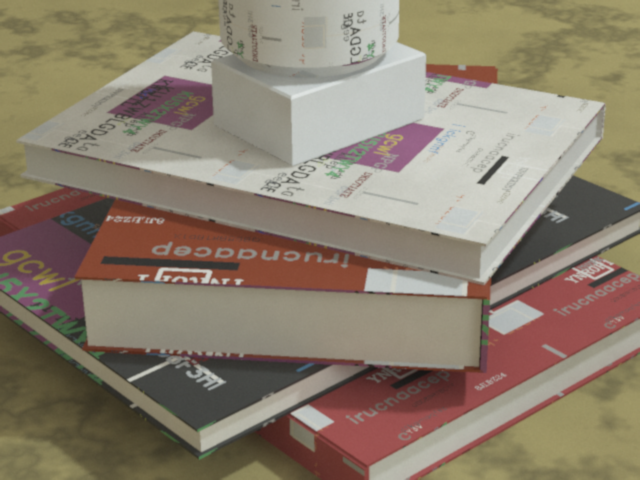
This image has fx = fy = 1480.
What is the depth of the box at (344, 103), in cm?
51.9
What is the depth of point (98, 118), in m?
0.53
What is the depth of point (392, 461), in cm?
44.8
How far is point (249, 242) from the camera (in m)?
0.48
